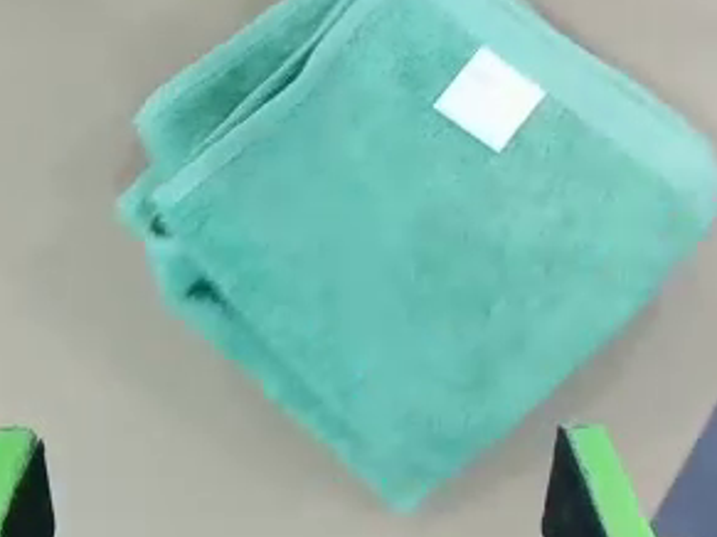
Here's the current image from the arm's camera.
the towels at pixel (427,215) camera distance - 342mm
the towels at pixel (427,215) - width - 188mm
